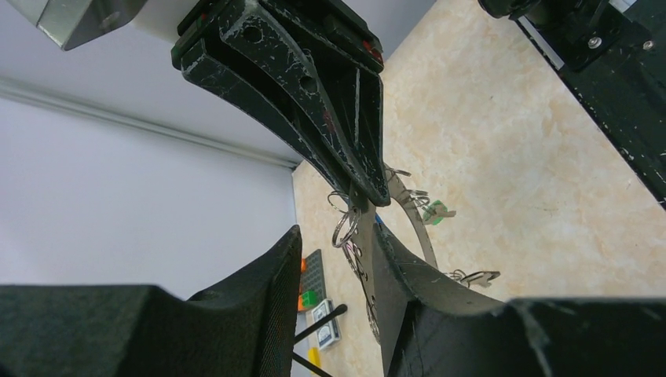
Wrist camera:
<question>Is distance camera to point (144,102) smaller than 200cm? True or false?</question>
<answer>True</answer>
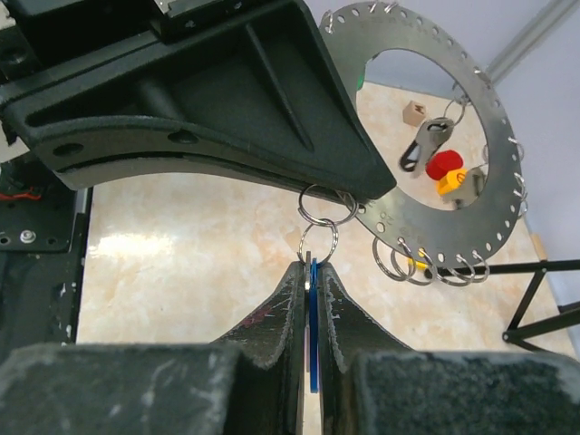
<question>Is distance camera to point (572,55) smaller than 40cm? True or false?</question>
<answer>False</answer>
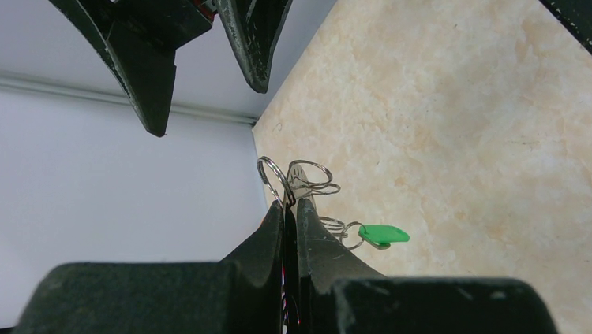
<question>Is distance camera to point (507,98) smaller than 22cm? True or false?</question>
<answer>False</answer>
